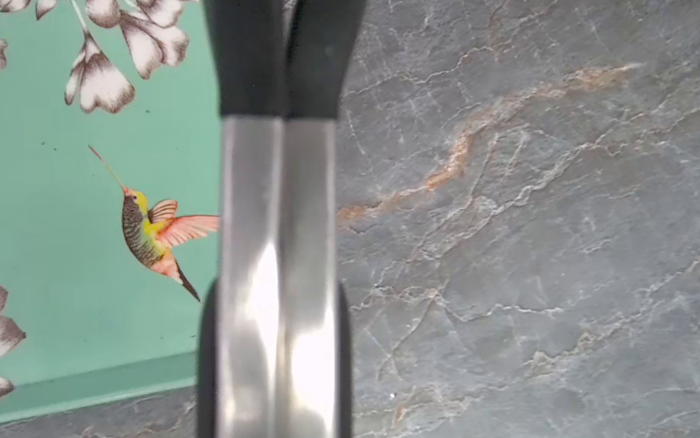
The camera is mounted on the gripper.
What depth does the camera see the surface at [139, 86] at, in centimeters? 24.1 cm.
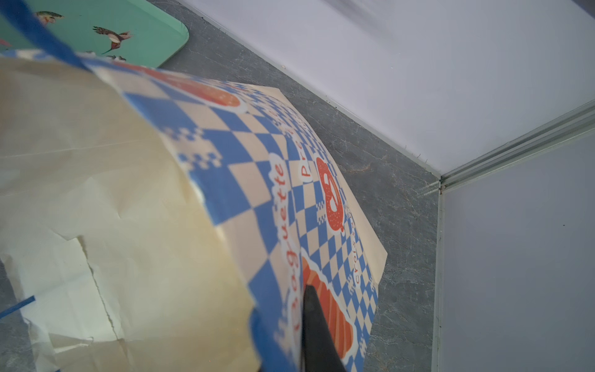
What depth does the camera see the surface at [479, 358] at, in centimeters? 37.8 cm.
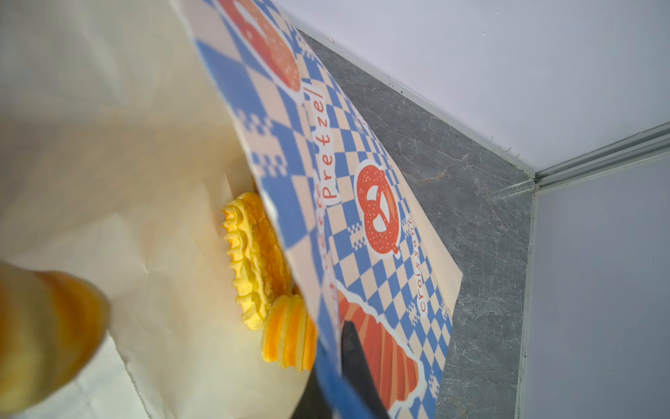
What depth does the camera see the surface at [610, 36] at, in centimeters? 32.7 cm.
